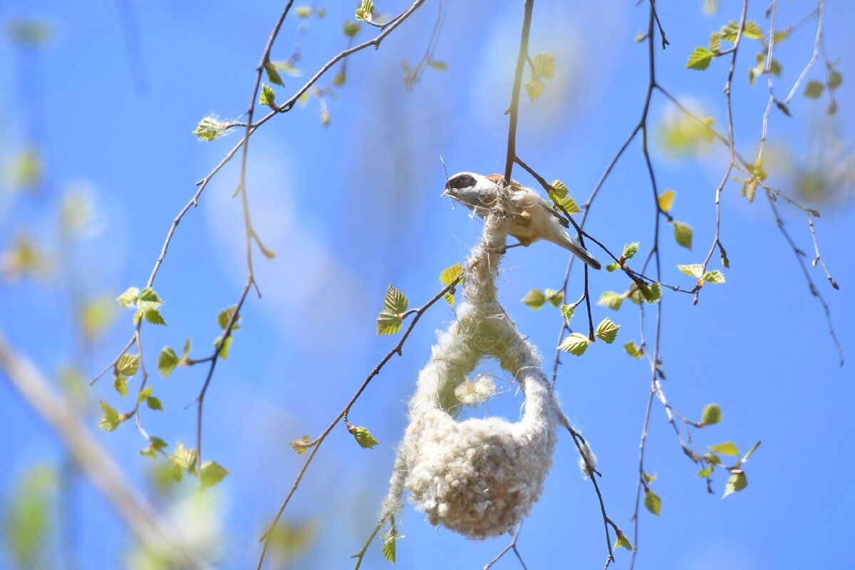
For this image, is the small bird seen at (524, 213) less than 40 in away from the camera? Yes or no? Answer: Yes.
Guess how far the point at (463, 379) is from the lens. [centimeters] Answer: 73.9 cm.
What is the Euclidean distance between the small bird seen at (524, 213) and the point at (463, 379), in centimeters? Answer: 11.0 cm.
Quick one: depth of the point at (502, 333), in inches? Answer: 28.4 in.
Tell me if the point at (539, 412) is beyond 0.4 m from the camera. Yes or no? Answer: Yes.
